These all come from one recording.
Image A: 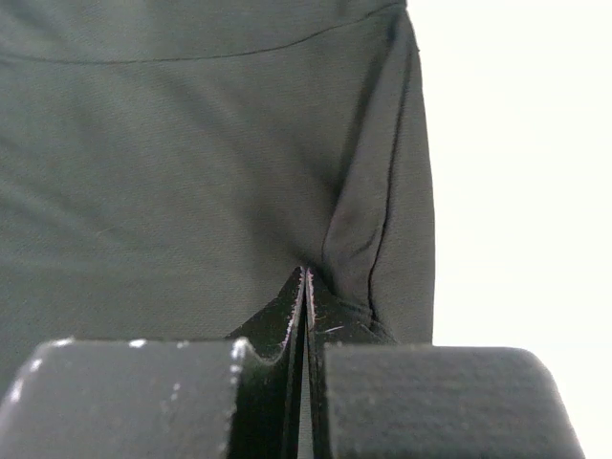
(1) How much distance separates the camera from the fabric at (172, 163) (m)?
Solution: Estimated at 0.163 meters.
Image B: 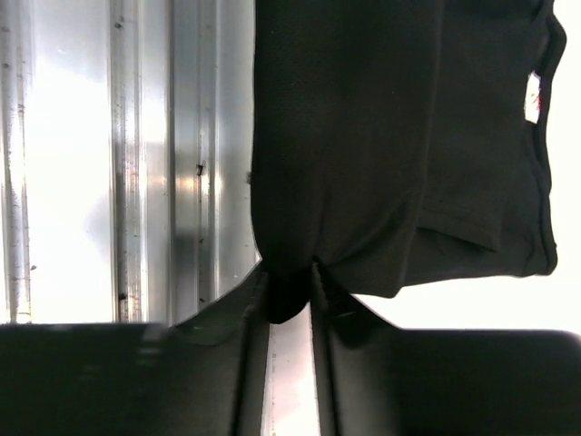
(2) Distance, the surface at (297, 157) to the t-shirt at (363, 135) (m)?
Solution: The distance is about 0.039 meters.
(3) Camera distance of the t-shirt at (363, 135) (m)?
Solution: Close to 0.172 meters.
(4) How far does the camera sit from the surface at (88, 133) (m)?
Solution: Its depth is about 0.117 meters.
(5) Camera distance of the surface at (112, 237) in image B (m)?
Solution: The depth is 0.123 meters.
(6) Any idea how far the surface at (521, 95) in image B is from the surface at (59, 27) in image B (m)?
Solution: I'd say 0.243 meters.
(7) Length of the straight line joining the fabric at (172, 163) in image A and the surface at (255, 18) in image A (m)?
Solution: ~0.070 meters
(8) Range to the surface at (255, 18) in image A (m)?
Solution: Somewhere near 0.155 meters.
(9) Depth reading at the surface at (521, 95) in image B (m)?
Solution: The surface at (521, 95) in image B sits about 0.223 meters away.
